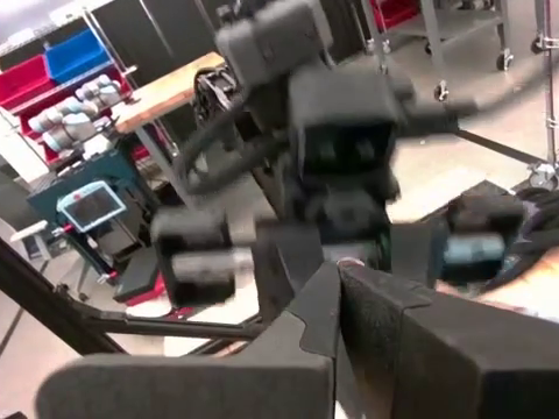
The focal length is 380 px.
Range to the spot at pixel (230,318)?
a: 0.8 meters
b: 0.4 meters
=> a
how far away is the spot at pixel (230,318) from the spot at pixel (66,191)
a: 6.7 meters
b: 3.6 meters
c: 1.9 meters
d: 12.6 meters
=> c
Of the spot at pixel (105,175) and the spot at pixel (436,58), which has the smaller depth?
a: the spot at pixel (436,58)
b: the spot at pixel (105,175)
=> b
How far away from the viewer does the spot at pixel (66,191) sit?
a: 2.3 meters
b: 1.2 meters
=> a
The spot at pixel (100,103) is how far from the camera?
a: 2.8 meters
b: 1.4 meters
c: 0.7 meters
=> a
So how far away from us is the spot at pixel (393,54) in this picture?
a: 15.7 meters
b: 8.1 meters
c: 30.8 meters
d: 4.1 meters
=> d
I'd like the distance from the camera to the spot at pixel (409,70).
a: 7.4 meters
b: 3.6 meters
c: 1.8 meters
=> b
